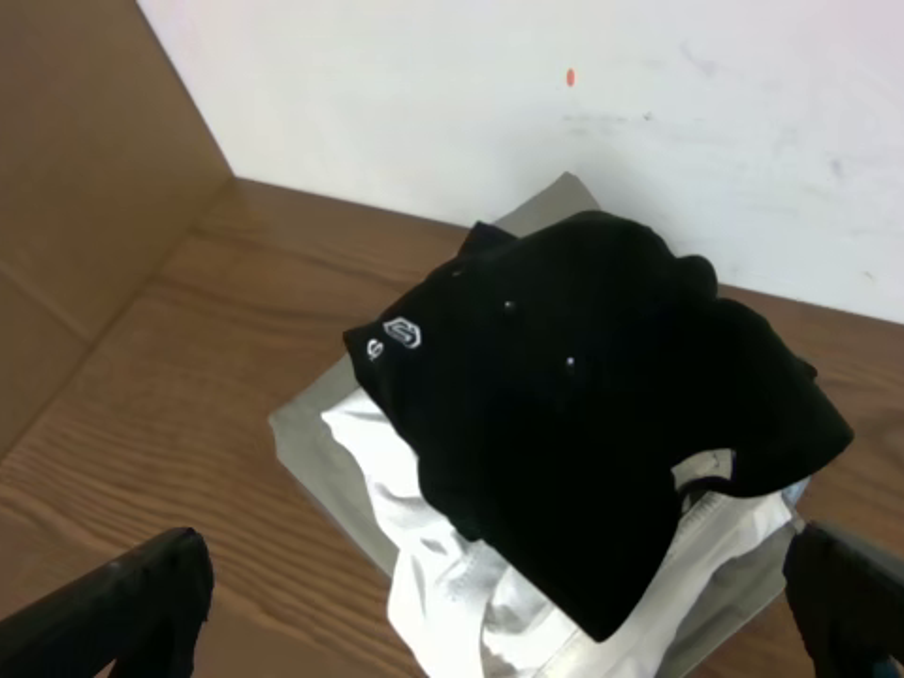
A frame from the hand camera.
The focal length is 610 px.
Horizontal alignment with the small white logo at pixel [402, 328] requires moving which way, left or right?
Answer: left
how much do we translate the arm in the plane perpendicular to the gripper's axis to target the white garment at pixel [484, 629]
In millimetres, please.
Answer: left by 6 mm; down by 177 mm
Measure the sideways offset of the black garment at pixel [560, 368] from the jaws. In millimetres, please.
Answer: right by 31 mm
Would the hand remain short of the black garment at pixel [560, 368] following a 500 mm forward move along its axis? Reply YES or NO.
Answer: NO
What distance along the pointing axis separates the jaws from the white garment at pixel [484, 629]? In millimetres, please.
Answer: about 127 mm
